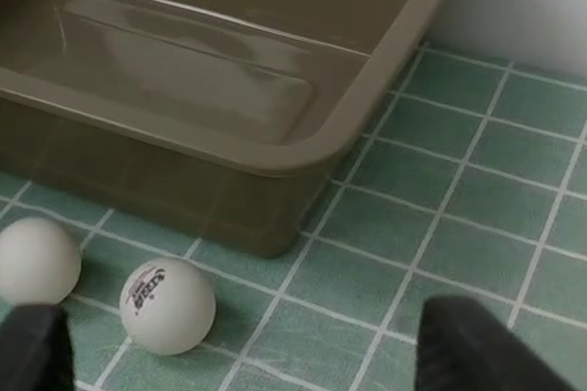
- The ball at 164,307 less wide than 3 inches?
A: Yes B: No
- A
